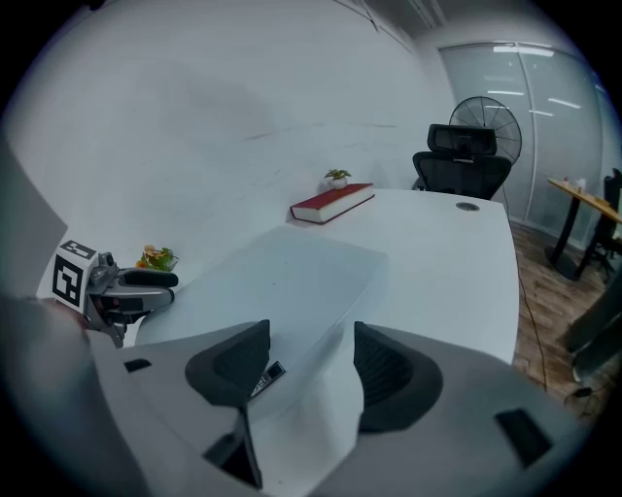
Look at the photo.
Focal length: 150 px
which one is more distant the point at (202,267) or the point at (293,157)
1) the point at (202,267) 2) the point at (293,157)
2) the point at (293,157)
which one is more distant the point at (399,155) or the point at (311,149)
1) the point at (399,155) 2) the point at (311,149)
1) the point at (399,155)
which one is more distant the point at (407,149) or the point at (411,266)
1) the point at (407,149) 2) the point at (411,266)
1) the point at (407,149)
